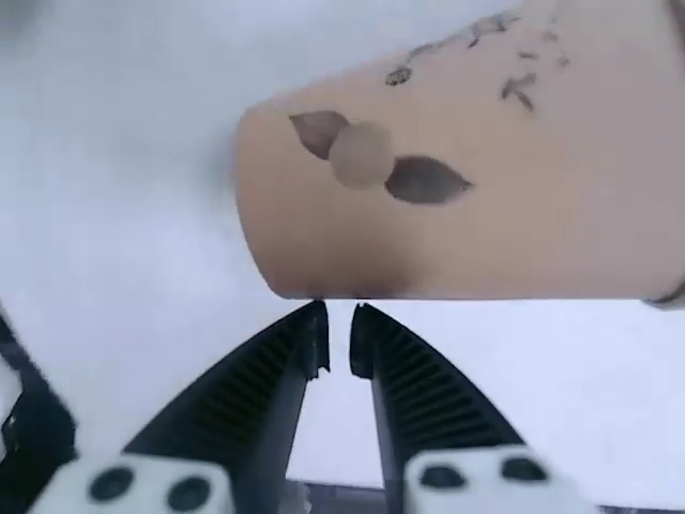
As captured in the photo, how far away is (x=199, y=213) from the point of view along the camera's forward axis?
0.164m

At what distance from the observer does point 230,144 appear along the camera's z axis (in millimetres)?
155

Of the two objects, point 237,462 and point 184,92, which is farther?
point 184,92

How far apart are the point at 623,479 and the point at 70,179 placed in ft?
0.786

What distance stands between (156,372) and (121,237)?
55 millimetres

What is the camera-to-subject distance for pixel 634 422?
18.7cm

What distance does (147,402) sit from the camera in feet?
0.638

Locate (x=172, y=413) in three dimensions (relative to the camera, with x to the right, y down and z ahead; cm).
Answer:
(-3.4, 3.0, 9.2)

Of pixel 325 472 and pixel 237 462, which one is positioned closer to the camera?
pixel 237 462

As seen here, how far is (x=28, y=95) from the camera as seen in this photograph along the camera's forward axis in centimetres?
15.4

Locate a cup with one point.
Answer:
(460, 181)

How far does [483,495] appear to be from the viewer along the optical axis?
73 millimetres

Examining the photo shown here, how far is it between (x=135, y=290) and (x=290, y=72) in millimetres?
96

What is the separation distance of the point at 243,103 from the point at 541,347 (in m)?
0.134

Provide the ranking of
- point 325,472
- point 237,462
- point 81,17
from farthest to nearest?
point 325,472, point 81,17, point 237,462

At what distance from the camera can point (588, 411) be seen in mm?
185

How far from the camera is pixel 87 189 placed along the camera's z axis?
0.164 meters

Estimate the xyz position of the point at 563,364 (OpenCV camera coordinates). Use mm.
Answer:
(77, 40, 179)
